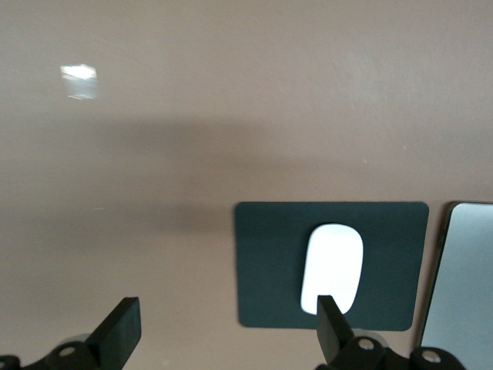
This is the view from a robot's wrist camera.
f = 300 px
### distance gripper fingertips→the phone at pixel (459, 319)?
roughly 32.0 centimetres

